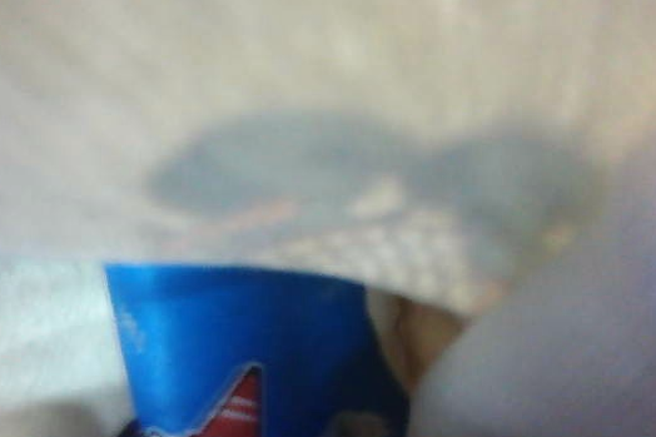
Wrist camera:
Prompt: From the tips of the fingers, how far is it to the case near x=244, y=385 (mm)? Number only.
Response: 7

